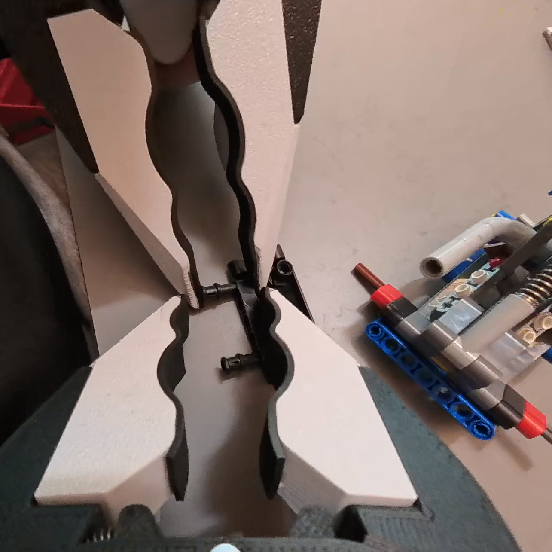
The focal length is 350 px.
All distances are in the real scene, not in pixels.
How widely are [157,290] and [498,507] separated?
16.2cm

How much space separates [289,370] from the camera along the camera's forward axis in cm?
9.0

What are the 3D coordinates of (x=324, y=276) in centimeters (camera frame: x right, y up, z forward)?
(2.1, -0.2, 16.5)

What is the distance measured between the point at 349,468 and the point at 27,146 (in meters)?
0.332

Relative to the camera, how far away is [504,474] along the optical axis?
0.140 m

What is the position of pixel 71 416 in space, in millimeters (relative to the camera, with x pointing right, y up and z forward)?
(-46, -31, 68)

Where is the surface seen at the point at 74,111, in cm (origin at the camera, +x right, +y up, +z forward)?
(-6.4, 5.0, 10.8)

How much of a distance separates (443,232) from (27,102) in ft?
3.594

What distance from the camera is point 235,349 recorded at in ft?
0.482

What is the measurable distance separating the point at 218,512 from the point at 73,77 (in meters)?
0.156

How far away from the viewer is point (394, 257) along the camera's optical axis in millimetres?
173

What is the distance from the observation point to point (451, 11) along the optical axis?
0.241 meters

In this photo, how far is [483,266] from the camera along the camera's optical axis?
15.5 centimetres

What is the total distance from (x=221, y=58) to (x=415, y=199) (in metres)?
0.113

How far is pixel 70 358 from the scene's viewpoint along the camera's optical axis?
14.0cm

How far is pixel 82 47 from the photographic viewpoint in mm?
105

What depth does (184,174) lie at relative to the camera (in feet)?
0.589
